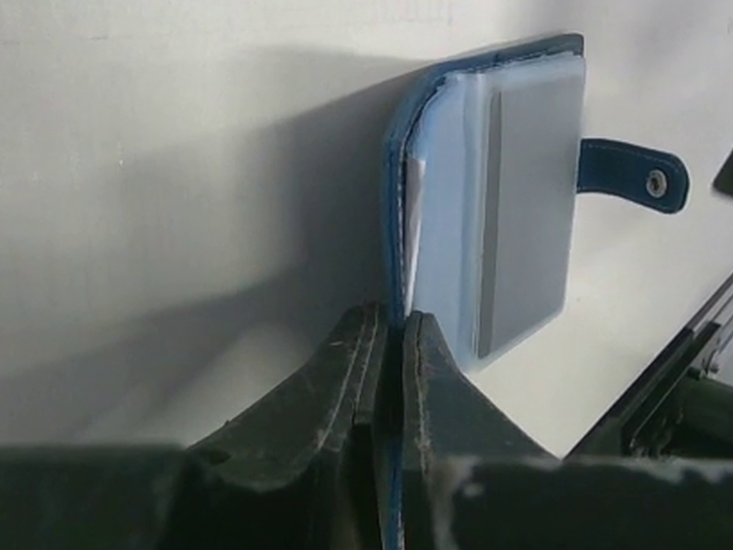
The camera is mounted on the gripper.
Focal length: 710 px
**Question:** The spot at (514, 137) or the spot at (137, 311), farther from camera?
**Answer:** The spot at (514, 137).

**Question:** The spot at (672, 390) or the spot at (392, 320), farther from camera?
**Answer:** The spot at (672, 390).

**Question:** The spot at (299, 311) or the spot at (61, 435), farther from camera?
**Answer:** The spot at (299, 311).

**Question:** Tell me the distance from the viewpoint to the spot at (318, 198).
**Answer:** 16.4 cm.

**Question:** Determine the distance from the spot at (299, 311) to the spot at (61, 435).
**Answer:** 5.8 cm.

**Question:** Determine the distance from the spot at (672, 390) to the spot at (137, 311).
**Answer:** 41.9 cm.

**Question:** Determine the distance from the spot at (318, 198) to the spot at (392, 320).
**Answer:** 4.2 cm.

